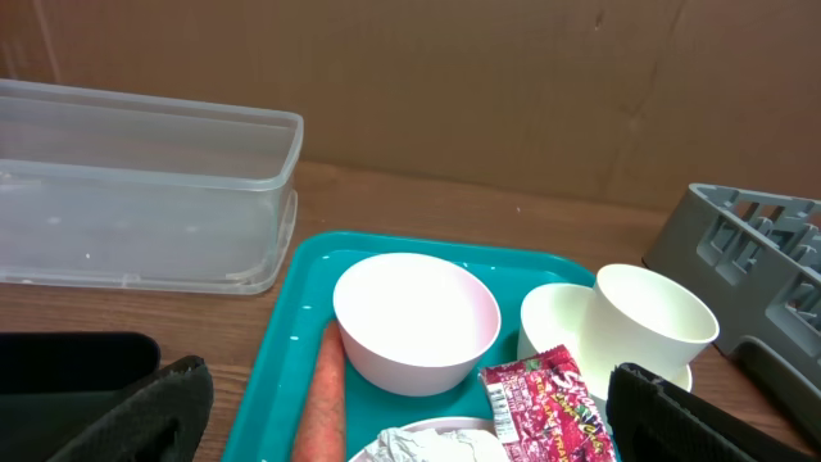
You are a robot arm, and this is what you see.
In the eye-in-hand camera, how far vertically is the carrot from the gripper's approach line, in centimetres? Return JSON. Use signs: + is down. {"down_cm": 13}
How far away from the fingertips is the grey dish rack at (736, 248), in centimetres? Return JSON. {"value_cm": 43}
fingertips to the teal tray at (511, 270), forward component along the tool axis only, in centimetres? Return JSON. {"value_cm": 31}
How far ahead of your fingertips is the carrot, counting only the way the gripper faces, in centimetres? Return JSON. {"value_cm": 8}
